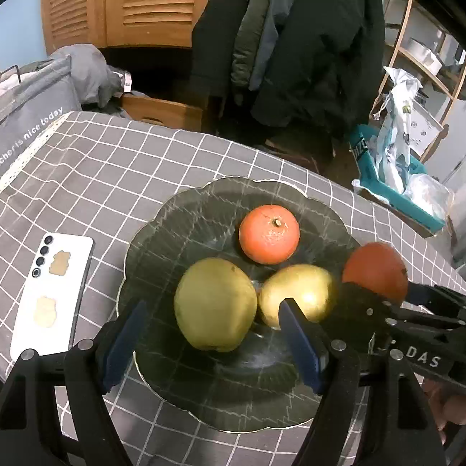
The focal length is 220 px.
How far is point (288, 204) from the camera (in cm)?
24.3
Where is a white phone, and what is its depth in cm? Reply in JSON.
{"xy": [46, 319], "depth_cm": 16.6}
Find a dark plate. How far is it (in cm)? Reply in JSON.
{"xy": [247, 389], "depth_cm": 17.3}
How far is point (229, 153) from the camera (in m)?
0.292
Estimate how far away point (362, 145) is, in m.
0.424
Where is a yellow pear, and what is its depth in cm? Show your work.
Position in the image: (215, 295)
Endpoints: (177, 287), (251, 324)
Apparent size = sqrt((251 - 177)^2 + (324 - 287)^2) = 83 px
True size ≈ 6.6 cm
Distance from the camera = focal length * true size / apparent size = 220 * 6.6 / 83 = 17.5 cm
